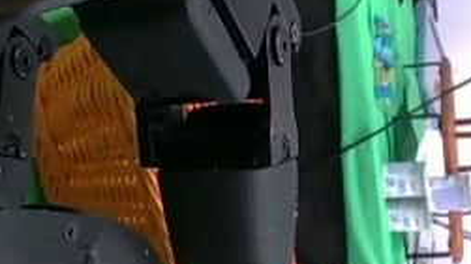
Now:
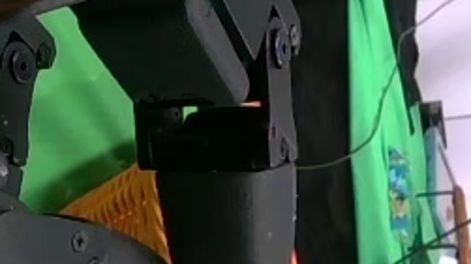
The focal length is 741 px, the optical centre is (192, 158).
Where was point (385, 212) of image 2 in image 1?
[369, 81]
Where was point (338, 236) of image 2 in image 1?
[322, 105]
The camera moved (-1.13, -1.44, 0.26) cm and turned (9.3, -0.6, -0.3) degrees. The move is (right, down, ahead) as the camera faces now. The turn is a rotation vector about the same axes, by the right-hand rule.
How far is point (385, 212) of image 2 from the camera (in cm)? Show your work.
Same point in image 1: (369, 81)
Lens distortion: small
Without the rotation = (369, 81) rotated by (-9.3, 0.6, 0.3) degrees = (377, 203)
Disparity in y = 203 - 212 = -9 px, too small to triangulate
Depth ≈ 100.3 cm
